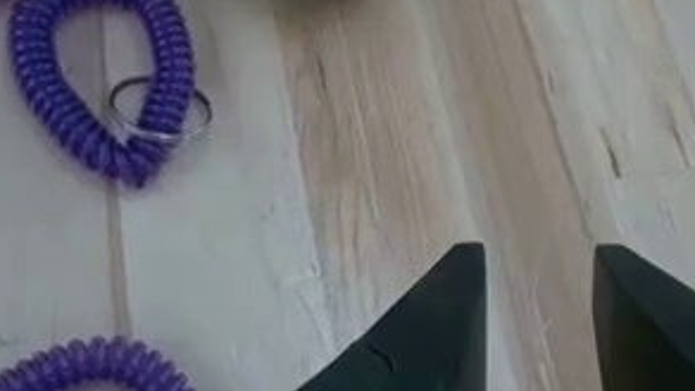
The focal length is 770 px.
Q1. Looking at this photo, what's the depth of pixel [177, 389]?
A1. Around 17.4 centimetres.

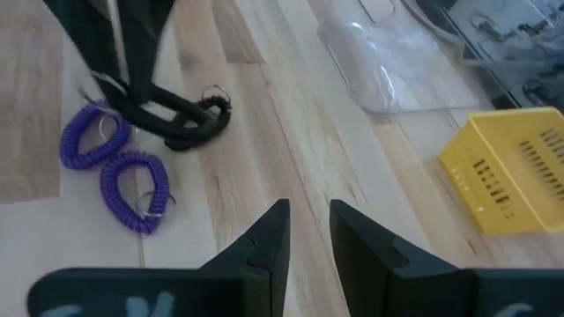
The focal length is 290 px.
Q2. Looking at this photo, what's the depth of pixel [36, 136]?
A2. Around 18.9 centimetres.

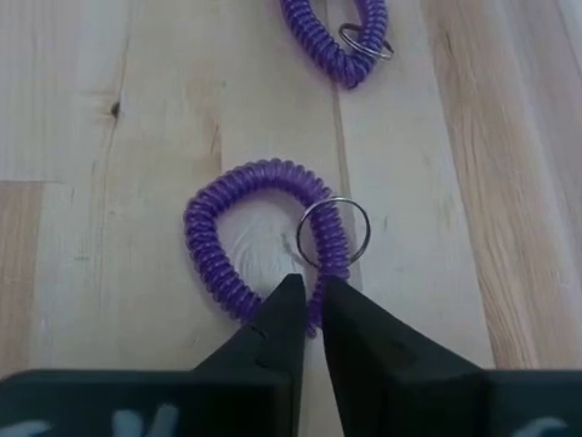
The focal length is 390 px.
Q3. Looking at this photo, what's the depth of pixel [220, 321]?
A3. Around 11.3 centimetres.

